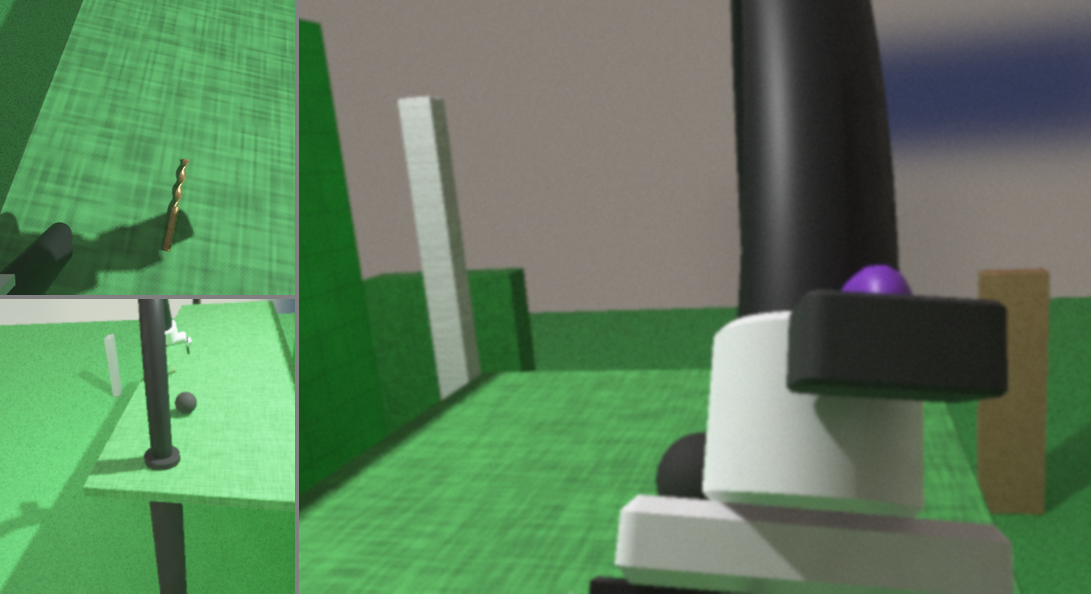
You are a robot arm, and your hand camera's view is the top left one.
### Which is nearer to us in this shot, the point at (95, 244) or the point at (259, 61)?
point at (95, 244)

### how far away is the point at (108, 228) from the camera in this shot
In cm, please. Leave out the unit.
18.8

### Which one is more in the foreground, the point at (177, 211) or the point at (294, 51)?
point at (177, 211)

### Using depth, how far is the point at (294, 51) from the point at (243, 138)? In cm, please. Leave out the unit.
10.8

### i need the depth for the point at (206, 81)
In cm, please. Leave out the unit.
23.8

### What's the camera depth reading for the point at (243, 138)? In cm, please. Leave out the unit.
22.0

